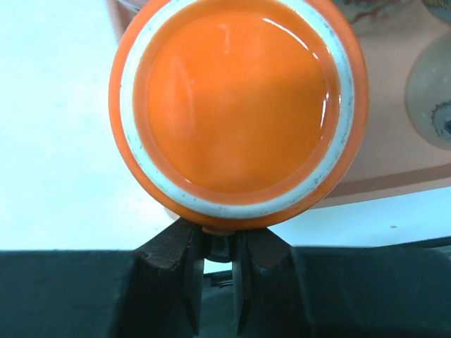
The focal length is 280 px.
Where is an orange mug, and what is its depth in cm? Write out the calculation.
Pixel: (238, 98)
Opposite edges: (110, 115), (366, 115)
Apparent size = 366 - 110 = 256 px
Physical size: about 8.2 cm
Distance = focal length * physical size / apparent size = 280 * 8.2 / 256 = 9.0 cm
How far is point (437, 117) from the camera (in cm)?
19.0
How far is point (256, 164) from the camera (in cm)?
9.1
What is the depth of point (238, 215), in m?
0.089
